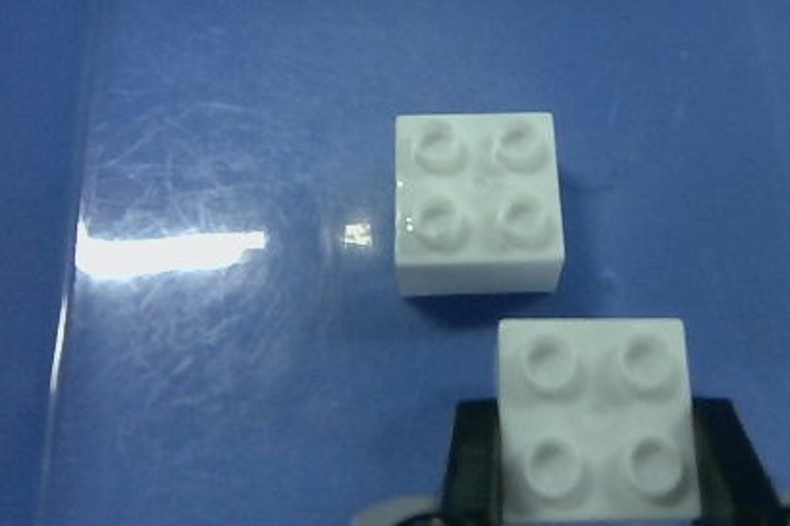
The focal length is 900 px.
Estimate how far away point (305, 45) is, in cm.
21.1
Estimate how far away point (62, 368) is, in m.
0.172
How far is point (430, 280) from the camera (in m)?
0.175
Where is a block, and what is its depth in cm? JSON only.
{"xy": [594, 392], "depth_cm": 14.7}
